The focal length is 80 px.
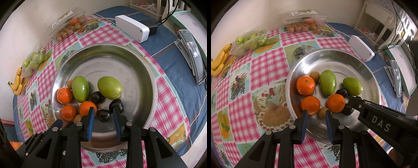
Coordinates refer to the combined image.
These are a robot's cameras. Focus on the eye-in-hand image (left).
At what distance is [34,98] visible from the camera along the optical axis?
0.794 ft

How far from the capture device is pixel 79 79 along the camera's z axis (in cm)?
15.6

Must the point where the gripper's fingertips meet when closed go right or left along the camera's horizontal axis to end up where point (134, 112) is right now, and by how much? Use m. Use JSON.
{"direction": "right", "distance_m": 0.061}

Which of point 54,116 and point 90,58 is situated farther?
point 90,58

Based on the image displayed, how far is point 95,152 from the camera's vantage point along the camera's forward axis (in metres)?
0.141

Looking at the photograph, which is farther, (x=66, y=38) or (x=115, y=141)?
(x=66, y=38)

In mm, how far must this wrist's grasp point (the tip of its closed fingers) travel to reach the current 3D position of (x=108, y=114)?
16

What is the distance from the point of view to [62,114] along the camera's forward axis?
0.507 feet

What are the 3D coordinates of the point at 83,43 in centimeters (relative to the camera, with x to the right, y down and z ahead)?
(-6.3, -14.8, 22.2)

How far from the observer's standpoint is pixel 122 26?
7.15 inches

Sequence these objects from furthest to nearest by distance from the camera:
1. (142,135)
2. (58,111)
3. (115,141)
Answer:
(58,111)
(115,141)
(142,135)

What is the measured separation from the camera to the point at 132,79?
0.514 feet

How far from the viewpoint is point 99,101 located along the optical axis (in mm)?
152

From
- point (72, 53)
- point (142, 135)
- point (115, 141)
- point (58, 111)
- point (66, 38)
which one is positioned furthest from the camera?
point (66, 38)

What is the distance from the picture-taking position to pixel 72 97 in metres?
0.187

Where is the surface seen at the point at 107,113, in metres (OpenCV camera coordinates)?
(0.009, 0.044, 0.139)

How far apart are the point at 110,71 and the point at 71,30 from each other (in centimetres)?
26.8

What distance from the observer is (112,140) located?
0.425ft

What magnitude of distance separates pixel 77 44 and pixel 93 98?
0.197 meters

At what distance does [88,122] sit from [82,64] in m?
0.154

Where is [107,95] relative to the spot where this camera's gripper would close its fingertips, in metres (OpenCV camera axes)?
(0.006, -0.025, 0.010)

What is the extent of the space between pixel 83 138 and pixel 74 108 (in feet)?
0.354

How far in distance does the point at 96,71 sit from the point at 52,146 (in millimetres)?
171

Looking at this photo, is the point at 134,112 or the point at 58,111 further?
the point at 58,111

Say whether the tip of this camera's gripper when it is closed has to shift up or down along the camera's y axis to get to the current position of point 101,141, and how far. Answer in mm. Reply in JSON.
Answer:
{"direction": "down", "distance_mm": 69}

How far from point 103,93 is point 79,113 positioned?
0.081 meters

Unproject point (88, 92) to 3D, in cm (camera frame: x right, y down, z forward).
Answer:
(-3.1, 0.9, 16.2)
